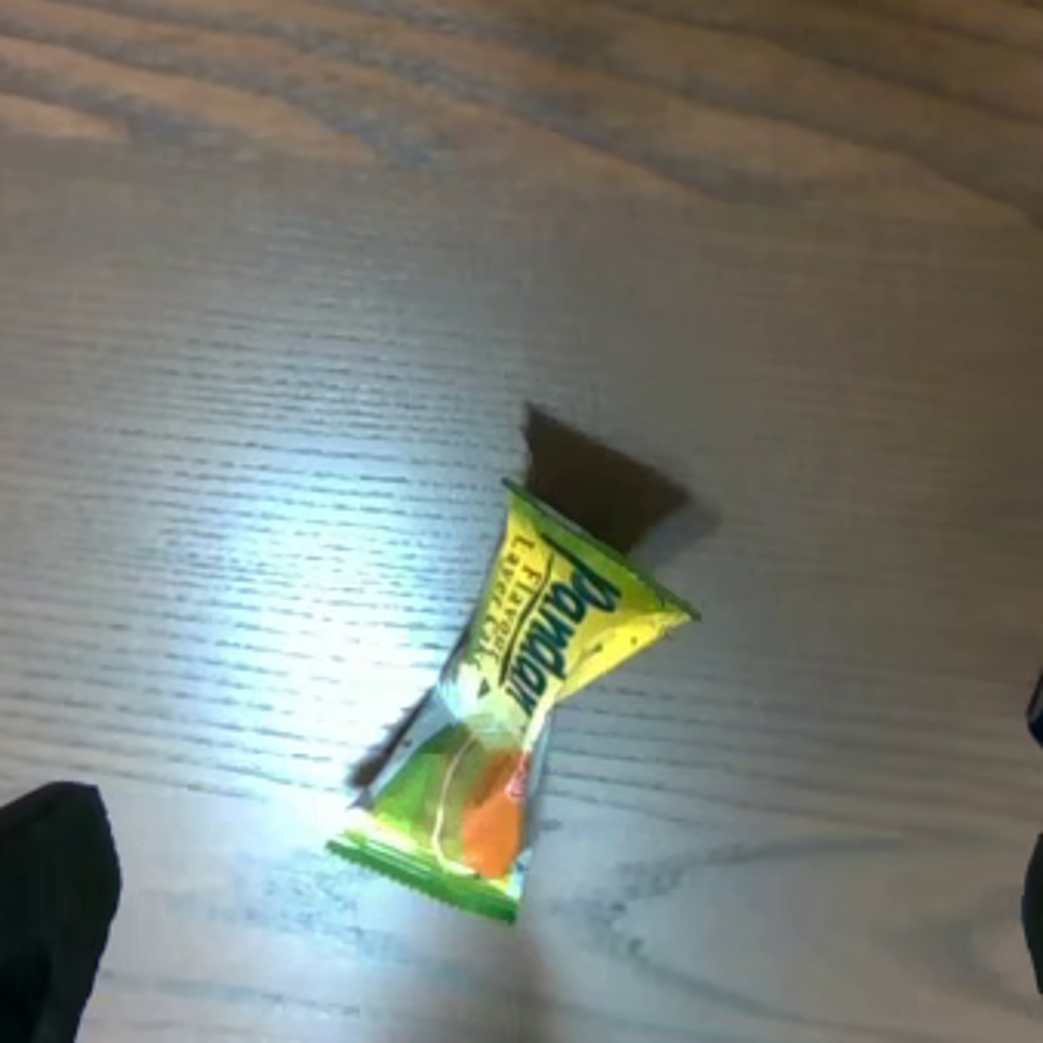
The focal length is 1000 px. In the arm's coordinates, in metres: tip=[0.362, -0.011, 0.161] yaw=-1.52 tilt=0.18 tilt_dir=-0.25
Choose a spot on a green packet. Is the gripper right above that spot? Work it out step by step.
Green packet: pixel (573, 610)
Spot straight below the gripper: (524, 436)
Offset right in the picture ≈ 0.011 m
Offset up in the picture ≈ -0.034 m
Picture right, in the arm's axes = (cos(yaw), sin(yaw)) = (cos(-1.52), sin(-1.52)) = (0.051, -0.999)
Picture up, in the arm's axes = (-sin(yaw), cos(yaw)) = (0.999, 0.051)
Move = offset right × picture right + offset up × picture up = 0.011 × (0.051, -0.999) + (-0.034) × (0.999, 0.051) = (-0.033, -0.013) m
New position = tip + move = (0.362, -0.011) + (-0.033, -0.013) = (0.329, -0.024) m
Length of the move = √((-0.033)² + (-0.013)²) = 0.035 m
Lined up (within 0.02 m)? 0.035 ≥ 0.02, so no
